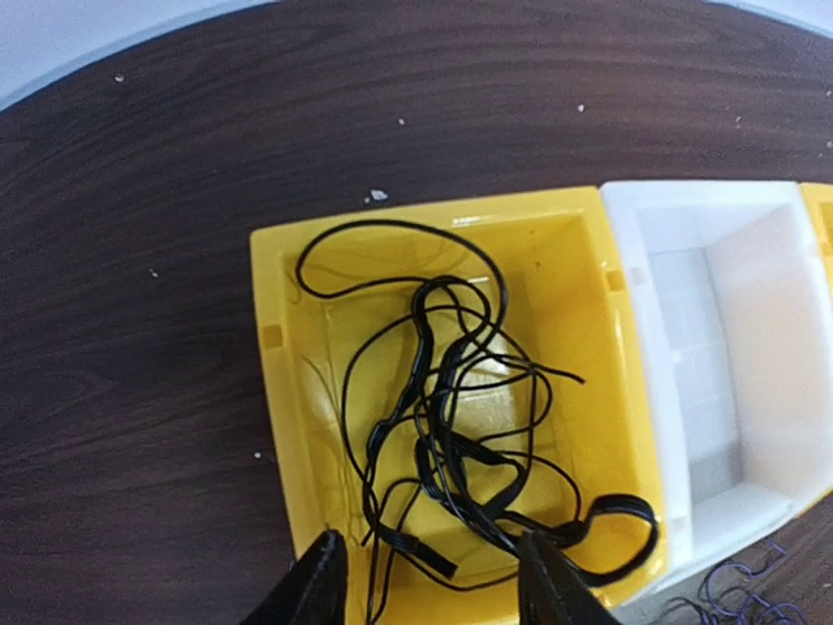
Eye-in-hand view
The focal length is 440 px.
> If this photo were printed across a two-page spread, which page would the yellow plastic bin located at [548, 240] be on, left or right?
Right
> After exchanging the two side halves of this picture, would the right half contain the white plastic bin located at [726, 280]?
No
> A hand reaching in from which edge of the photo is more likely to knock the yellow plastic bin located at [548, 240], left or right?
Right
